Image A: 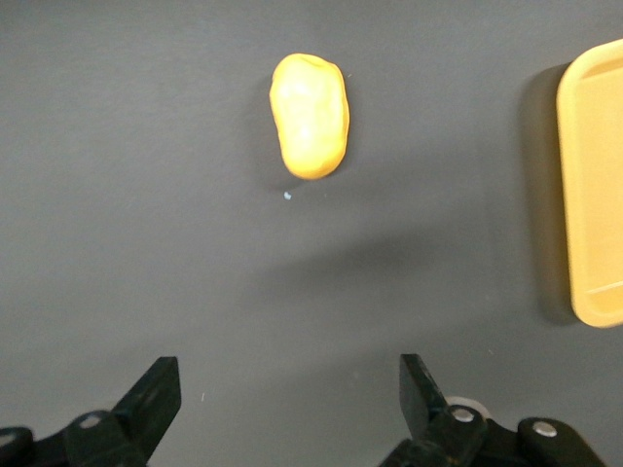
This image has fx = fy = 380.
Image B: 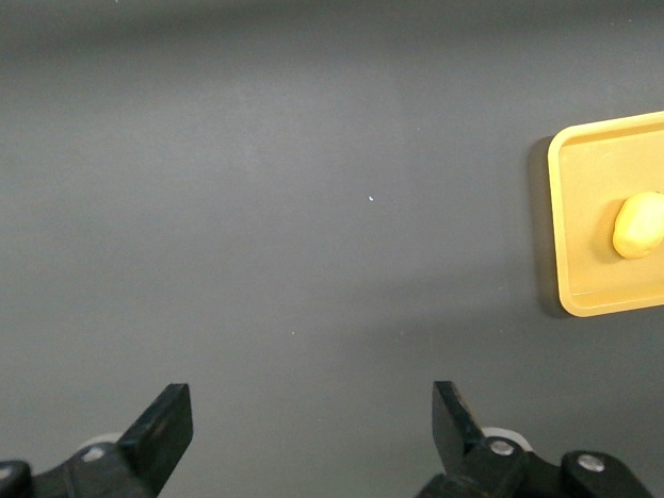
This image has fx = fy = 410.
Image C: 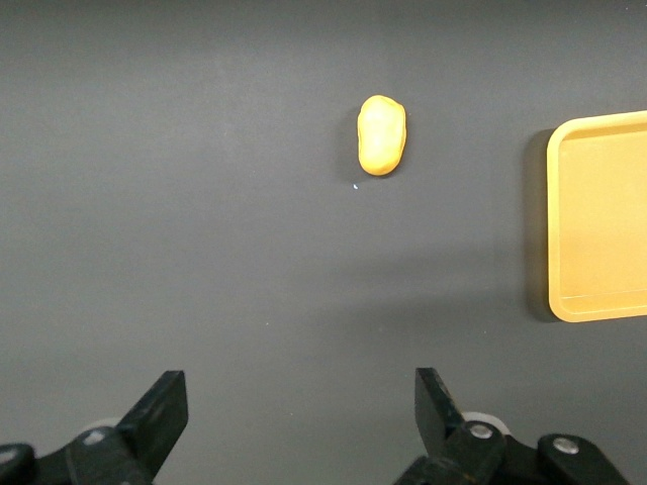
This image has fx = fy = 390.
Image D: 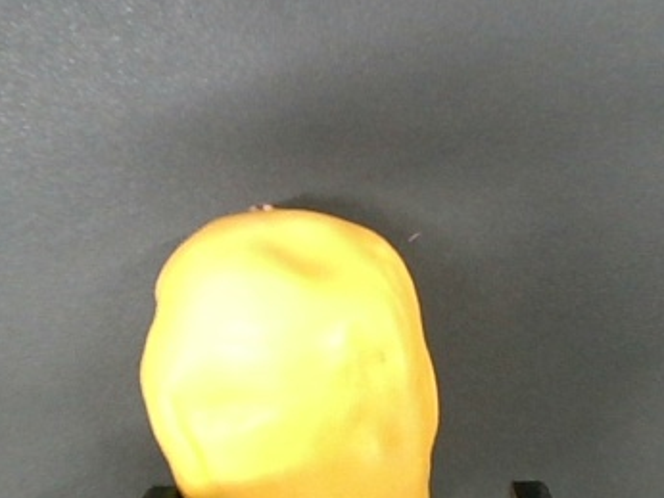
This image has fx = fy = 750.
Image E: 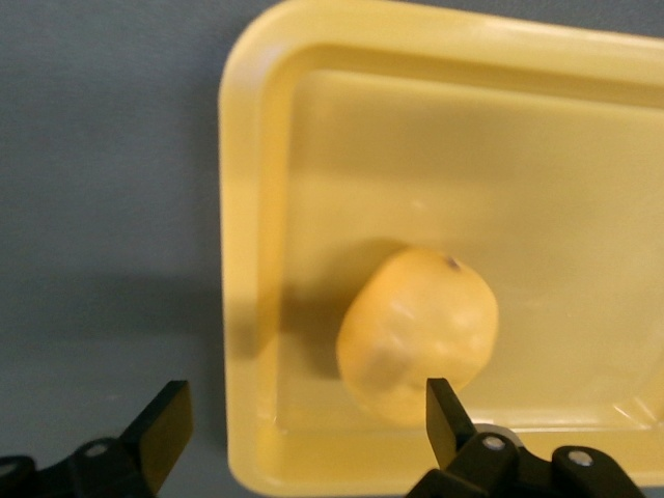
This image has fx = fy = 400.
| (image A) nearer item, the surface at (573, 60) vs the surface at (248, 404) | The surface at (573, 60). |
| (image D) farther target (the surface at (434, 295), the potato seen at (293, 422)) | The surface at (434, 295). |
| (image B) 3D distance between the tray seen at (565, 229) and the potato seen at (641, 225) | 0.090m. |
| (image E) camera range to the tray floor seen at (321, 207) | 0.181m. |
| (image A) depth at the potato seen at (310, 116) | 0.279m. |
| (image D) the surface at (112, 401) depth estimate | 0.178m. |
